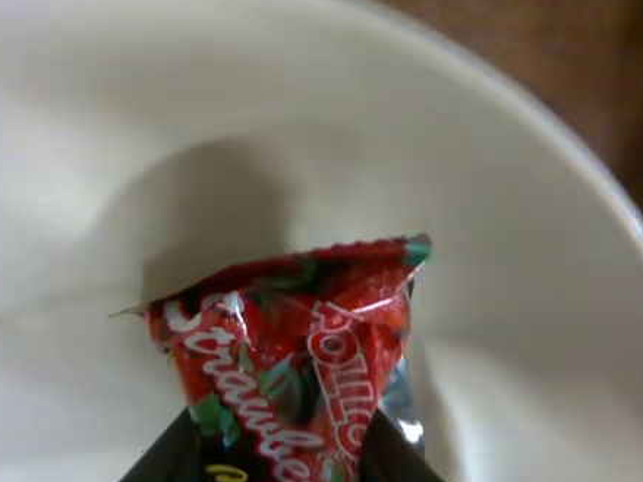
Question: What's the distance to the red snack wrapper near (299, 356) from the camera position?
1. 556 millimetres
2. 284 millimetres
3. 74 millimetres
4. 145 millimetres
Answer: 3

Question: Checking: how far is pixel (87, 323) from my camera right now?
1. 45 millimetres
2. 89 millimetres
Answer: 2

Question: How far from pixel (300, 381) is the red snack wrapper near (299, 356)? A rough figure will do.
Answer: 4 millimetres

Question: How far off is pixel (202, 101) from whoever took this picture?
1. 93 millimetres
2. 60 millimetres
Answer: 1

